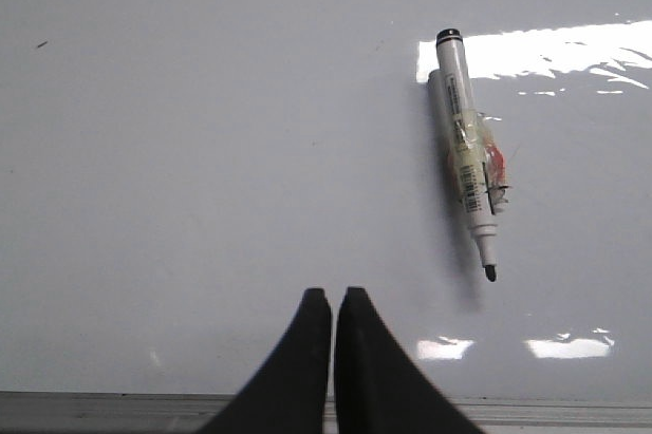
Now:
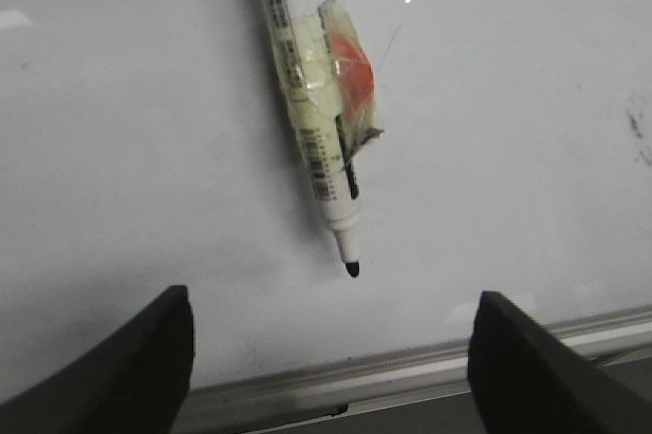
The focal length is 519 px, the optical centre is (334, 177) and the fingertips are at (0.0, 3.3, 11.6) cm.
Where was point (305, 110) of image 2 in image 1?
[465, 155]
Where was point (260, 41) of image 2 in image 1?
[437, 144]
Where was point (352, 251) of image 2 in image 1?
[490, 255]
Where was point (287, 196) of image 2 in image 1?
[444, 238]
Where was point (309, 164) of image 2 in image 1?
[464, 189]
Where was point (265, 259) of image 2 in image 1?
[424, 283]
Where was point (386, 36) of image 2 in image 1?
[512, 147]
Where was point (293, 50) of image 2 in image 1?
[461, 123]
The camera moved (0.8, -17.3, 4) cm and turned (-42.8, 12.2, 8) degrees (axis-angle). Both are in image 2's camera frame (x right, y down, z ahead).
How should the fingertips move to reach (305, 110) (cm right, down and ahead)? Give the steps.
In image 1: (465, 155)
Lens distortion: small
With the camera's turn undone = (465, 155) rotated by (42.8, -12.2, -8) degrees = (335, -356)
Parallax in y = -356 - 110 = -466 px
Pixels from centre = -356 - 177 = -533 px
Depth = (focal length * move down - pixels from centre * move ahead) / parallax = (519 * (-17.3) - (-533) * 4) / (-466) = (-8978.7 - (-2132)) / (-466) = -6846.7 / (-466) = 14.7 cm
Right of the camera = (x - centre x) * depth / focal length = (305 - 334) * 14.7 / 519 = -0.8 cm
Down from the camera = (y - centre y) * depth / focal length = (110 - 177) * 14.7 / 519 = -1.9 cm
From the fingertips = (right, down, depth) - fingertips = (-0.8, -1.9, 14.7) - (0.0, 3.3, 11.6) = (-0.8, -5.2, 3.1) cm
Would closing now pinch that exact spot? no
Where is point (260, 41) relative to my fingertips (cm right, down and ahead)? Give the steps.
In image 1: (437, 144)
Lens distortion: small
With the camera's turn undone = (437, 144) rotated by (42.8, -12.2, -8) degrees = (295, -376)
Parallax in y = -376 - 41 = -417 px
Pixels from centre = -376 - 177 = -553 px
Depth = (focal length * move down - pixels from centre * move ahead) / parallax = (519 * (-17.3) - (-553) * 4) / (-417) = (-8978.7 - (-2212)) / (-417) = -6766.7 / (-417) = 16.2 cm
Right of the camera = (x - centre x) * depth / focal length = (260 - 334) * 16.2 / 519 = -2.3 cm
Down from the camera = (y - centre y) * depth / focal length = (41 - 177) * 16.2 / 519 = -4.2 cm
From the fingertips = (right, down, depth) - fingertips = (-2.3, -4.2, 16.2) - (0.0, 3.3, 11.6) = (-2.3, -7.5, 4.6) cm
Would closing now pinch that exact spot? no
